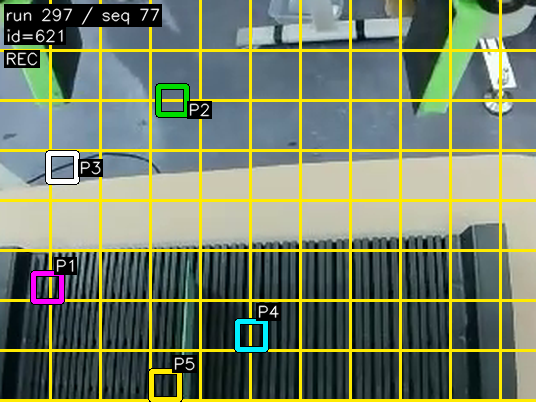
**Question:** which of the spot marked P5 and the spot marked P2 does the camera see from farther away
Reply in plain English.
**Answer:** Of the spot marked P5 and the spot marked P2, the more distant from the viewpoint is the spot marked P2.

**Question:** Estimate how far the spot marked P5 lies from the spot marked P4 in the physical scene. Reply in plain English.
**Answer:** The direct distance between the spot marked P4 and the spot marked P5 works out to 8.9 centimetres.

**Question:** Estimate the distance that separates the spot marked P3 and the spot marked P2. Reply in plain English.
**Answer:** The distance of the spot marked P3 from the spot marked P2 is about 38.5 centimetres.

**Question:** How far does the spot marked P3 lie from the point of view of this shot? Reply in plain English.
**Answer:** In this image, the depth of the spot marked P3 is roughly 177.7 centimetres.

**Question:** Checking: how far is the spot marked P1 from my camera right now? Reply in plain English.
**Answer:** The z-distance from the camera to the spot marked P1 is 57.2 centimetres.

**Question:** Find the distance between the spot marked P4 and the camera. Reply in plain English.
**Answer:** The distance from the camera to the spot marked P4 is 51.7 centimetres.

